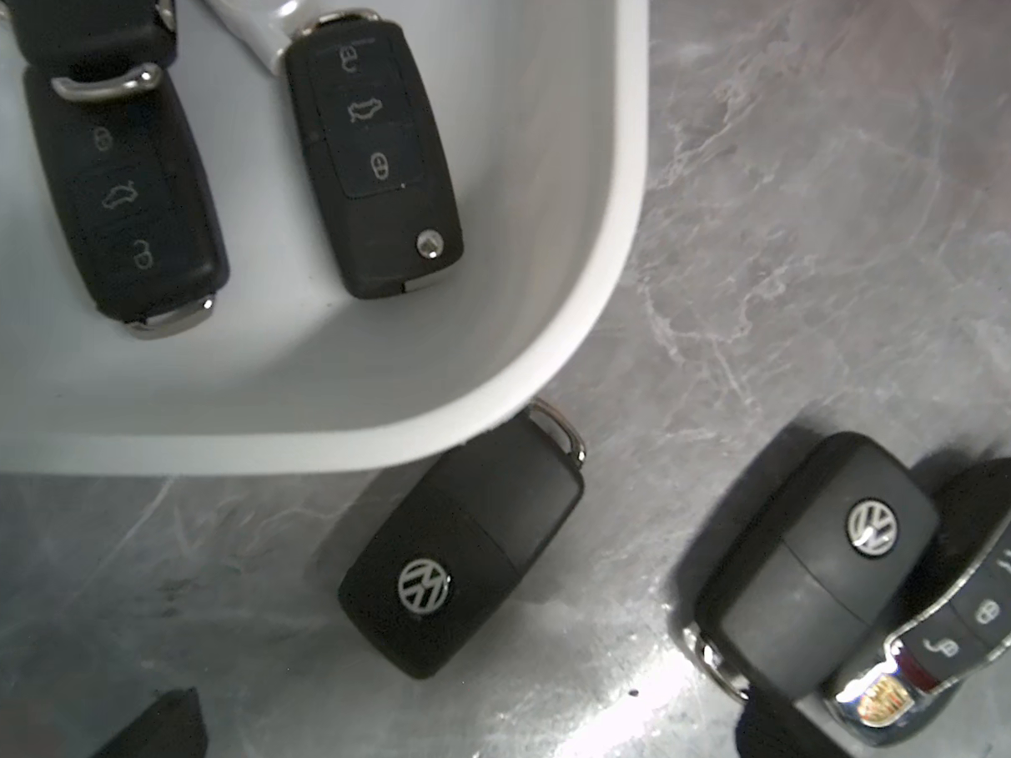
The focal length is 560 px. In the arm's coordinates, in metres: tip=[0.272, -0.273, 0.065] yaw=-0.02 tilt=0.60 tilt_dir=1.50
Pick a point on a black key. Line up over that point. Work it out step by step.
Black key: pixel (460, 563)
Going straight down, the gripper lands at: (476, 648)
Gap right in the image ≈ -0.004 m
Gap up in the image ≈ 0.020 m
Image right, in the arm's axes = (cos(yaw), sin(yaw)) = (cos(-0.02), sin(-0.02)) = (1.000, -0.020)
Image up, in the arm's axes = (-sin(yaw), cos(yaw)) = (0.020, 1.000)
Move = gap right × image right + gap up × image up = -0.004 × (1.000, -0.020) + 0.020 × (0.020, 1.000) = (-0.004, 0.020) m
Goal = tip + move = (0.272, -0.273) + (-0.004, 0.020) = (0.268, -0.253) m
Length of the move = √((-0.004)² + 0.020²) = 0.02040 m
Lined up to begin with (within 0.02 m)? 0.02040 ≥ 0.02, so no
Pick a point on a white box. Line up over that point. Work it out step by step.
White box: pixel (626, 158)
Going straight down, the gripper lands at: (476, 648)
Gap right in the image ≈ 0.023 m
Gap up in the image ≈ 0.085 m
Image right, in the arm's axes = (cos(yaw), sin(yaw)) = (cos(-0.02), sin(-0.02)) = (1.000, -0.020)
Image up, in the arm's axes = (-sin(yaw), cos(yaw)) = (0.020, 1.000)
Move = gap right × image right + gap up × image up = 0.023 × (1.000, -0.020) + 0.085 × (0.020, 1.000) = (0.025, 0.085) m
Goal = tip + move = (0.272, -0.273) + (0.025, 0.085) = (0.297, -0.188) m
Length of the move = √(0.025² + 0.085²) = 0.089 m
Lined up to begin with (within 0.02 m)? 0.089 ≥ 0.02, so no
